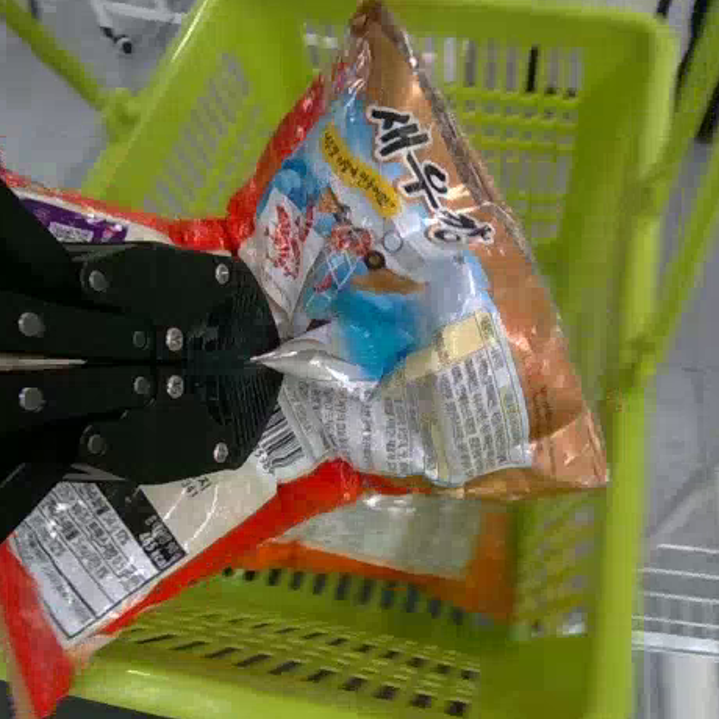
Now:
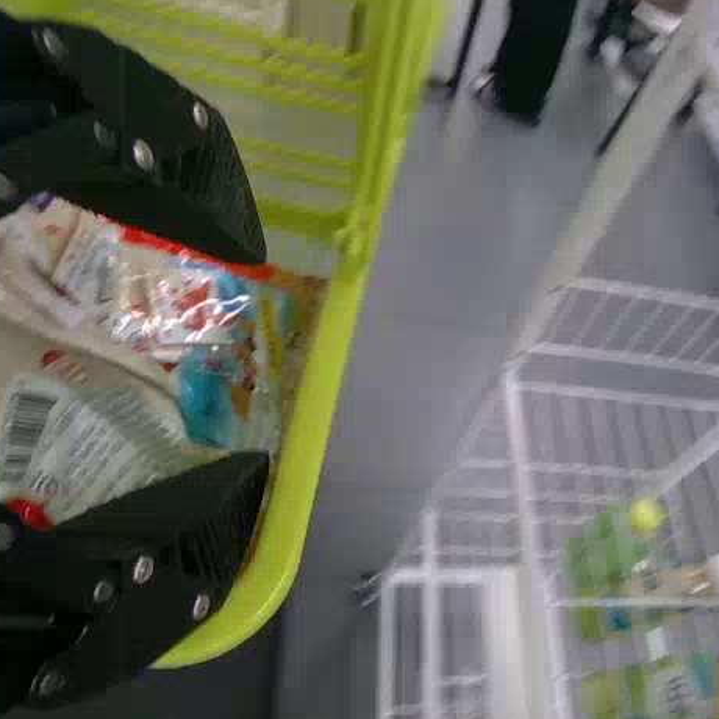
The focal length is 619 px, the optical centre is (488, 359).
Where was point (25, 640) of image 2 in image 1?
on the gripper
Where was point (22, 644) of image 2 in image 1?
on the gripper
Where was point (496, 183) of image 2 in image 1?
[676, 207]
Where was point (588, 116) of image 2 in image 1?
out of view
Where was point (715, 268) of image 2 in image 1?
out of view
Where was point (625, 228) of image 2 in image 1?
out of view
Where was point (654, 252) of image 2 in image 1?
out of view
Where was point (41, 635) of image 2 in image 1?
on the gripper
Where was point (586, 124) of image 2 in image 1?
out of view
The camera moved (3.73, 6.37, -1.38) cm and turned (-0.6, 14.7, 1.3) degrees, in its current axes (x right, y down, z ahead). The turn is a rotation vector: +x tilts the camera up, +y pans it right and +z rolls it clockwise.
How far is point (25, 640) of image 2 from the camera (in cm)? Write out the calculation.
Match in image 1: it moves with the camera, so can't triangulate
Depth by eye ≈ 10.5 cm
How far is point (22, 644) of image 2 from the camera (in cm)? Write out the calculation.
Match in image 1: it moves with the camera, so can't triangulate
Depth by eye ≈ 10.5 cm
